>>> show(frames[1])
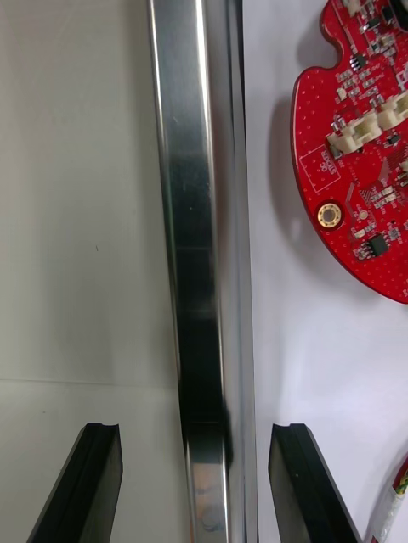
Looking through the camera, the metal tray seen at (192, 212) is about 0.071m away.
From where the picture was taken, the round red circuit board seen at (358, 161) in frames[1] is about 0.081m away.
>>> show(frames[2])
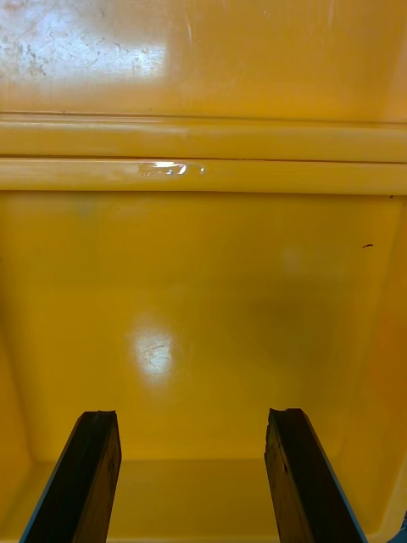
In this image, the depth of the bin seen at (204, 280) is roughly 0.250m.
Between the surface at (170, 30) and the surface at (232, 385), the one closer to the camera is the surface at (170, 30).
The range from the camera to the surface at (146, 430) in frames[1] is 0.123m.
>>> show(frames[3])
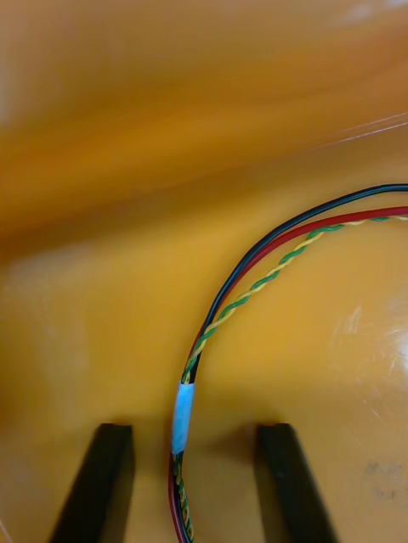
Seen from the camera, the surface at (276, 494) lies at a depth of 0.076m.
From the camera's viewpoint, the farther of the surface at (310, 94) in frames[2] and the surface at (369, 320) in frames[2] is the surface at (369, 320) in frames[2].
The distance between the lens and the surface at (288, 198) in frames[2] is 0.229m.
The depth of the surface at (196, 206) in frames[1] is 0.070m.
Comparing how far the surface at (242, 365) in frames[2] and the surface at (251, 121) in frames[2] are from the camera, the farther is the surface at (242, 365) in frames[2].
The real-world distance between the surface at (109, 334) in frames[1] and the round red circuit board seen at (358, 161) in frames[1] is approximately 0.089m.
